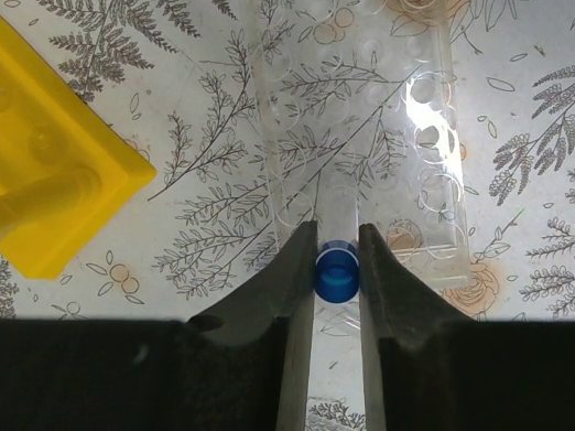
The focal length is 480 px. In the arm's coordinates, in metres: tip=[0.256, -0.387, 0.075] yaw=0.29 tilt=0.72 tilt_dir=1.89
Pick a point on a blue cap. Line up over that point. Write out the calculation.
Blue cap: at (338, 268)
Going straight down, the gripper lands at: (339, 231)
Offset right in the image: about 0.000 m
Offset up in the image: about -0.005 m
Image right, in the arm's axes = (cos(yaw), sin(yaw)) = (cos(0.29), sin(0.29)) = (0.958, 0.286)
Image up, in the arm's axes = (-sin(yaw), cos(yaw)) = (-0.286, 0.958)
Move = offset right * image right + offset up * image up = 0.000 * (0.958, 0.286) + (-0.005) * (-0.286, 0.958) = (0.001, -0.005) m
Target = tip + move = (0.256, -0.387) + (0.001, -0.005) = (0.257, -0.392) m
Distance to move = sqrt(0.001^2 + (-0.005)^2) = 0.005 m
Lined up to begin with (within 0.02 m)? 0.005 < 0.02, so yes
